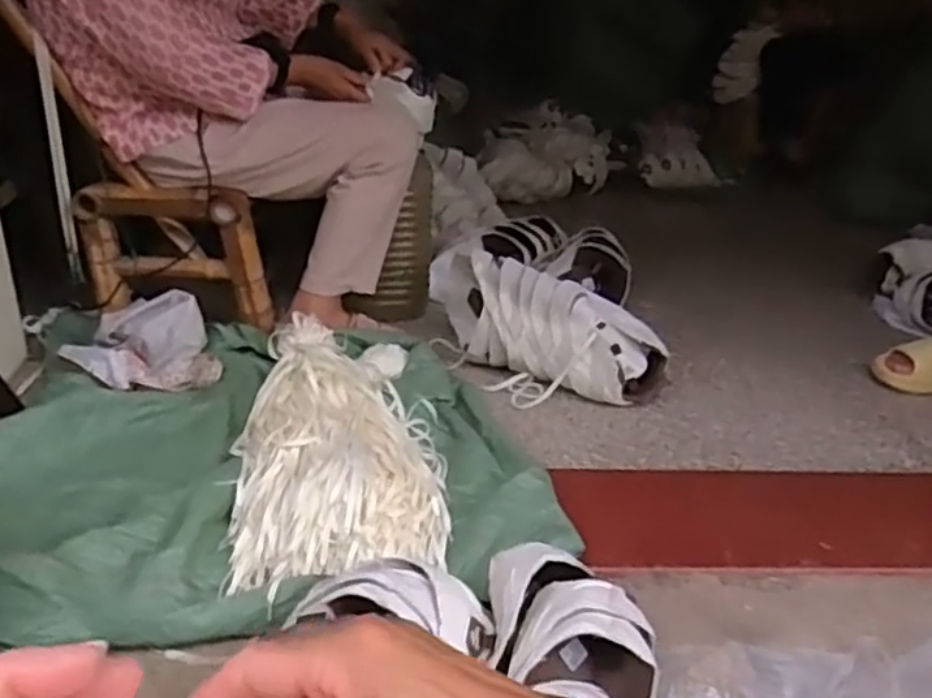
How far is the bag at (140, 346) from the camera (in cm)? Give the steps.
Opposite edges: (60, 356), (216, 357)
Real size ≈ 25.8 cm
Size in the image = sqrt((216 - 60)^2 + (357 - 356)^2) = 156 px
Focal length ≈ 830 px
Depth = focal length * real size / size in the image = 830 * 25.8 / 156 = 137.3 cm
